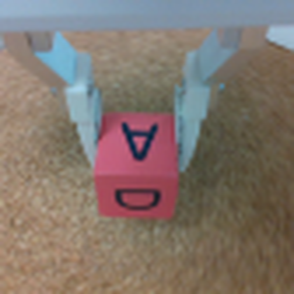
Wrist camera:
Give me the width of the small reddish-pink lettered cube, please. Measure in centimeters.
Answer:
Maybe 3.5 centimeters.
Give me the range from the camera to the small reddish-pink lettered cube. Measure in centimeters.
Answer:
The small reddish-pink lettered cube sits about 16.0 centimeters away.
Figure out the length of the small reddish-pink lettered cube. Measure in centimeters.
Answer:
I'd say 5.1 centimeters.
